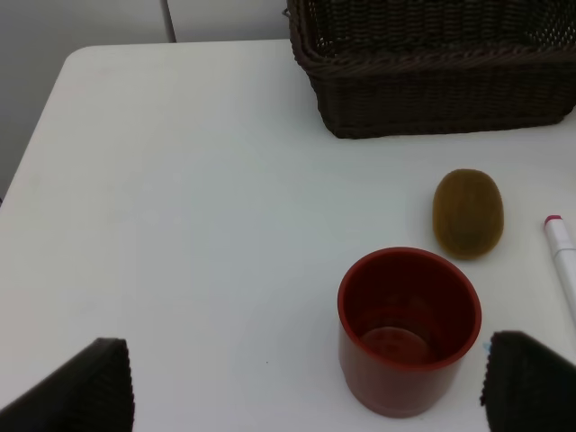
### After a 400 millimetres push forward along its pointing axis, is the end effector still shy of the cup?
No

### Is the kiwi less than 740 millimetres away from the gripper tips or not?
Yes

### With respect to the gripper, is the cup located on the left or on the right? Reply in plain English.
Hmm, right.

